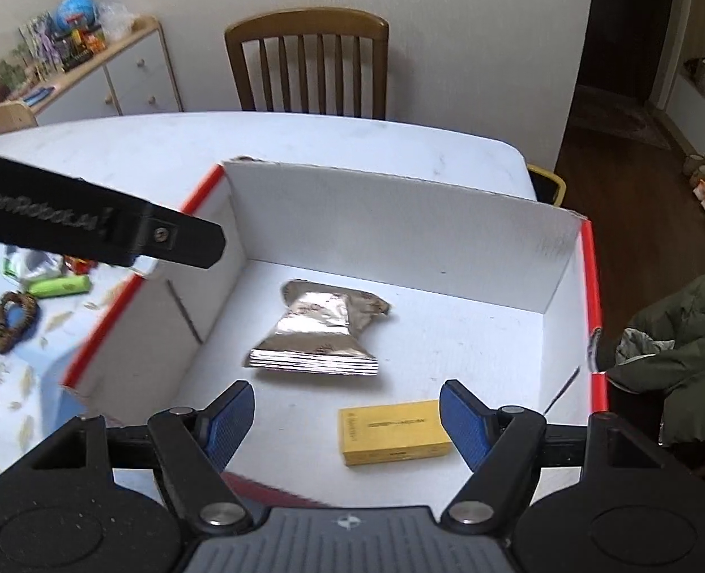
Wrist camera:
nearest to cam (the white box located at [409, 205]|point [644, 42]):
the white box located at [409, 205]
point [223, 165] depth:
31 centimeters
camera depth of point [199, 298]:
31 centimeters
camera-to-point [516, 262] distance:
30 centimeters
